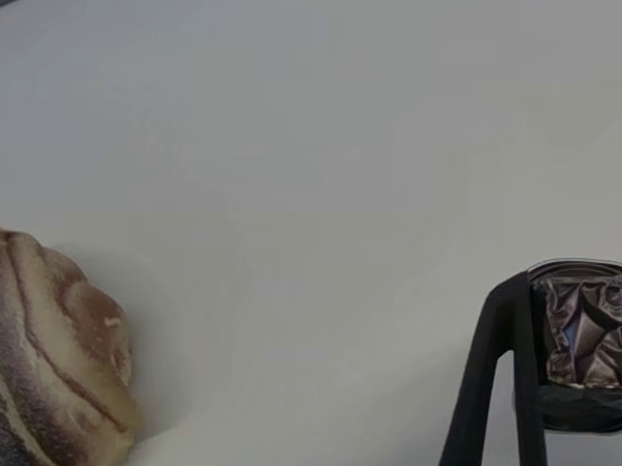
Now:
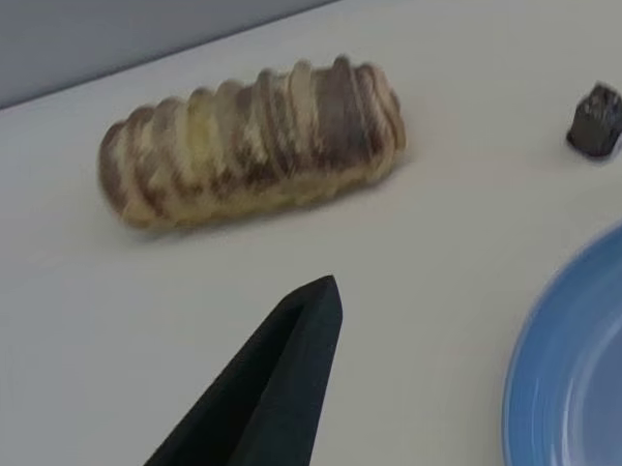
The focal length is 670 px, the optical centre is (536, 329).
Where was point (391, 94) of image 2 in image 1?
[88, 318]
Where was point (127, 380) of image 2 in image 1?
out of view
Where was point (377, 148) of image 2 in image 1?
[69, 456]
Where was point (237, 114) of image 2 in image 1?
out of view
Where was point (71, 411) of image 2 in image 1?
out of view
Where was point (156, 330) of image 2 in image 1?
out of view
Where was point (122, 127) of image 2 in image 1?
out of view
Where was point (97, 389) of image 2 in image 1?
out of view
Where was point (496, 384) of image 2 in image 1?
out of view
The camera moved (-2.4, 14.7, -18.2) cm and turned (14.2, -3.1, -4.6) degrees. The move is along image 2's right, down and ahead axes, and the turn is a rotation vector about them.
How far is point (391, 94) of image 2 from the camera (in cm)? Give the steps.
In image 1: (88, 318)
Lens distortion: small
With the camera's turn undone = (88, 318) rotated by (-14.2, 3.1, 4.6) degrees = (126, 450)
Disparity in y = 450 - 94 = 356 px
Pixels from centre = 450 - 329 = 121 px
Depth = (focal length * move down - pixels from centre * move ahead) / disparity = (670 * 14.7 - 121 * (-18.2)) / 356 = (9849 - (-2202.2)) / 356 = 12051.2 / 356 = 33.9 cm
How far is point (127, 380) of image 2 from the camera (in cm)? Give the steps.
In image 1: out of view, so can't triangulate
Depth by eye: about 32.1 cm
